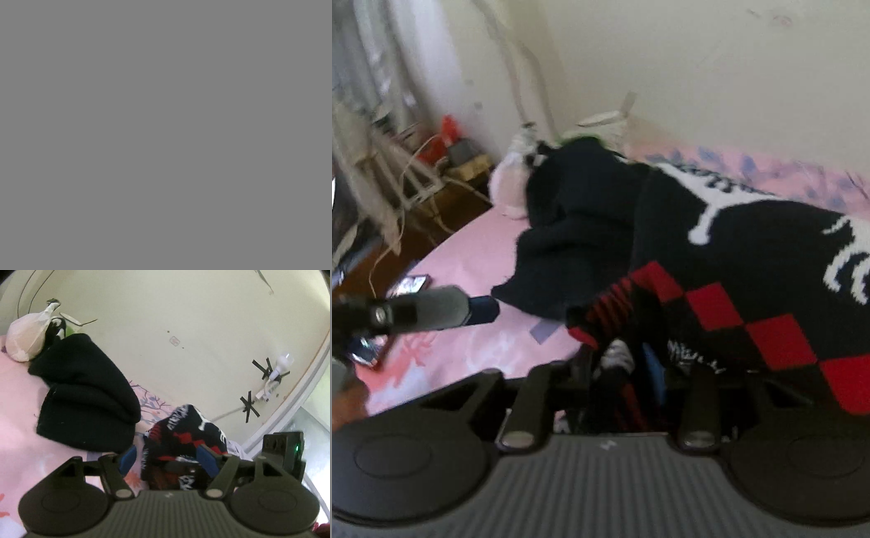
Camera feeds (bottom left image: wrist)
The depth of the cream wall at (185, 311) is 44cm.
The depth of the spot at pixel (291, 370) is 67cm.
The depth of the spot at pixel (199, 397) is 64cm.
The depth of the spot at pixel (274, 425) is 80cm.
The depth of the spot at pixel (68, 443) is 17cm.
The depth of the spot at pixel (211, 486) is 6cm.
